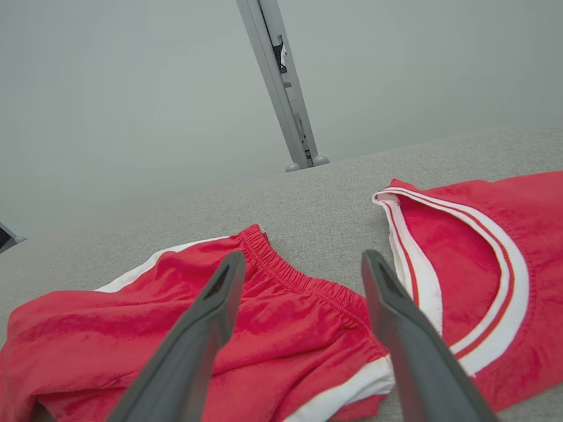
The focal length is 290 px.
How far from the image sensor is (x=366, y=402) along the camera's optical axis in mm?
138

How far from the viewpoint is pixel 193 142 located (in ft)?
2.325

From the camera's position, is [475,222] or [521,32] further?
[521,32]

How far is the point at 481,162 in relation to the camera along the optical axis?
0.990 feet

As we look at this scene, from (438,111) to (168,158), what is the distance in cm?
63.3

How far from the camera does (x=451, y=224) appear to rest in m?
0.204

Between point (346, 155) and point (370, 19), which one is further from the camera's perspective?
point (346, 155)

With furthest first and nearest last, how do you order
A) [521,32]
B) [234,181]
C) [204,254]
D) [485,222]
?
[234,181]
[521,32]
[204,254]
[485,222]

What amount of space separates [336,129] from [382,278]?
62.0 centimetres

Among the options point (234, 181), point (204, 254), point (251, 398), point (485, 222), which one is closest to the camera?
point (251, 398)

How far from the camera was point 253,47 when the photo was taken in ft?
1.903

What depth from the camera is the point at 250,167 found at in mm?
737

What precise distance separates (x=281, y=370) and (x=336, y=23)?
588 mm

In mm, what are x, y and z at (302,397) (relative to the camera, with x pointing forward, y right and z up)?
(144, 11, -99)

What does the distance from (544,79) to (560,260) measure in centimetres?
59.5

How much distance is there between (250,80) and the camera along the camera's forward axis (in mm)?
615

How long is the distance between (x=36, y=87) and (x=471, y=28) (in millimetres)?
892

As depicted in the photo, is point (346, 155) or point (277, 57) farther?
point (346, 155)

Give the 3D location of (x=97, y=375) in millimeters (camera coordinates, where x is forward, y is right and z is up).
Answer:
(186, -122, -108)

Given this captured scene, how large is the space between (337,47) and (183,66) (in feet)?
1.009

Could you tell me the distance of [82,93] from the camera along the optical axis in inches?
26.19

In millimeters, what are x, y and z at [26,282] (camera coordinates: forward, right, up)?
(403, -353, -99)

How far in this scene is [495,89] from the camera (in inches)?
22.27
